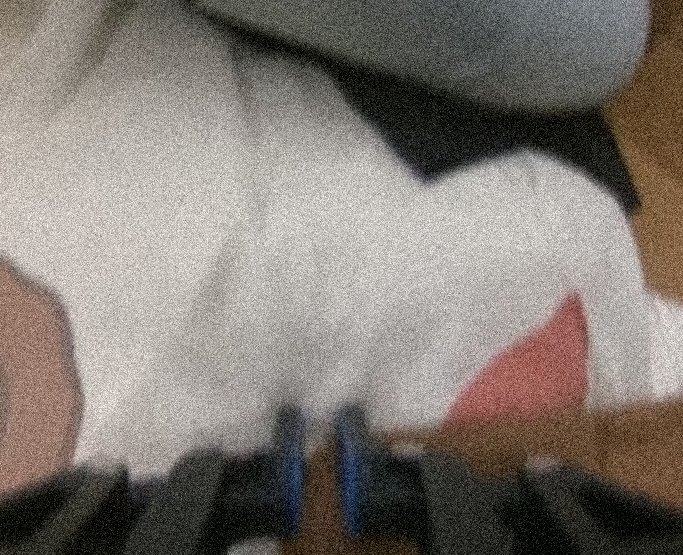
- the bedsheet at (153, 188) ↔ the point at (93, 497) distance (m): 0.094
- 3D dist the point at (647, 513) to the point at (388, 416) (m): 0.088
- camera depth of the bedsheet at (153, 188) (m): 0.156
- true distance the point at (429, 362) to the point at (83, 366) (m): 0.089
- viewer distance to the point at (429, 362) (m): 0.164
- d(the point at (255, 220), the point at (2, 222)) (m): 0.067
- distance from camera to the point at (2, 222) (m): 0.141
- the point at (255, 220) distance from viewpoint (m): 0.158
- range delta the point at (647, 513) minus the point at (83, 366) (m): -0.063
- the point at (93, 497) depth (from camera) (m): 0.082
